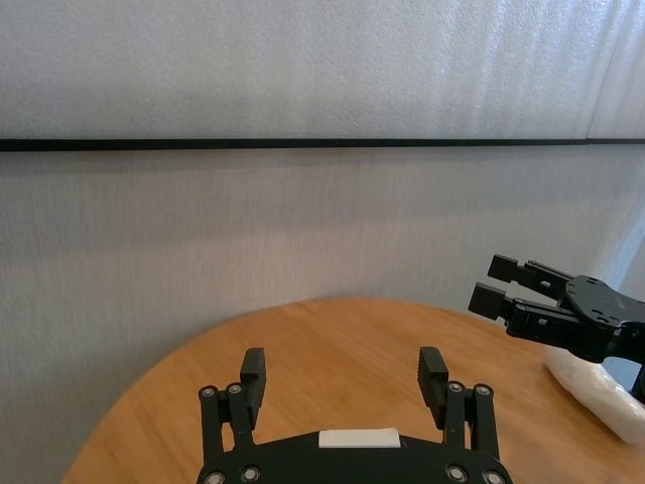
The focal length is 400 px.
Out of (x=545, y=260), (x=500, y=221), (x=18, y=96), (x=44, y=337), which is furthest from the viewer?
(x=545, y=260)

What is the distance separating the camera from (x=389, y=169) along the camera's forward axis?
1.964ft

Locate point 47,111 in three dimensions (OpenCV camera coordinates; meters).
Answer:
(-0.252, -0.126, 0.365)

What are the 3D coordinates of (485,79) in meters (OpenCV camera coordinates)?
(0.254, -0.254, 0.597)

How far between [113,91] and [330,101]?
0.244m

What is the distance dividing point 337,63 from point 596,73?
54.2cm

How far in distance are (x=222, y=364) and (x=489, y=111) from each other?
21.53 inches

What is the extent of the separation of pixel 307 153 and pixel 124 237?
250 millimetres

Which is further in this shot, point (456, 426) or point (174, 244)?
point (174, 244)

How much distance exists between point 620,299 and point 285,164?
38.4 cm

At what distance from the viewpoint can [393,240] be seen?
0.659 meters

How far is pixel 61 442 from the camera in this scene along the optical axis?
1.693ft

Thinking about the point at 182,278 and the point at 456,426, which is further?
the point at 182,278

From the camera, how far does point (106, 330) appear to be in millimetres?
489

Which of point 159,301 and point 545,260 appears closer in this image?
point 159,301

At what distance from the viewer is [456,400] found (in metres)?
0.134

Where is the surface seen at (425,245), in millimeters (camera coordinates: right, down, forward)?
(191, -1, 699)

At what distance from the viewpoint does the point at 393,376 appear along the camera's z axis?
0.468 meters

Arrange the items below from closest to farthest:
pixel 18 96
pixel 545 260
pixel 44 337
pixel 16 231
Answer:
pixel 18 96
pixel 16 231
pixel 44 337
pixel 545 260

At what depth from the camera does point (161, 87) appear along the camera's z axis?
15.85 inches

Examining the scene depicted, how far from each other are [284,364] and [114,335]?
220 millimetres

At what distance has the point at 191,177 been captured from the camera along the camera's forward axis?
469mm

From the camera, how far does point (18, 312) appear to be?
43.6 cm
